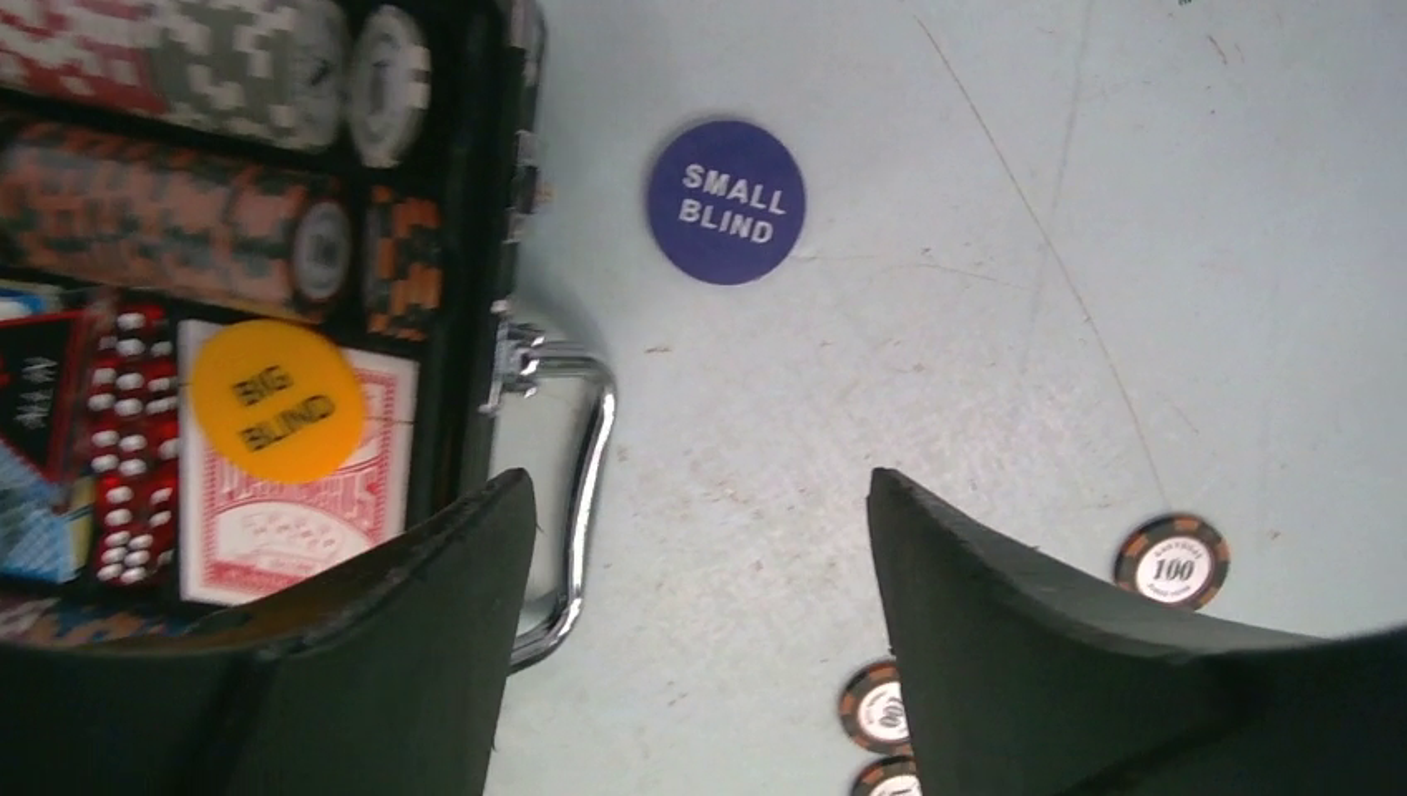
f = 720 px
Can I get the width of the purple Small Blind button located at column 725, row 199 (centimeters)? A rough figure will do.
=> 5 centimeters
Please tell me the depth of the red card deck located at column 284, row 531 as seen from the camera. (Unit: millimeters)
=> 215 millimeters
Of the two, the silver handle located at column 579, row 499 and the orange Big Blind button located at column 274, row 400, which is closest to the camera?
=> The orange Big Blind button
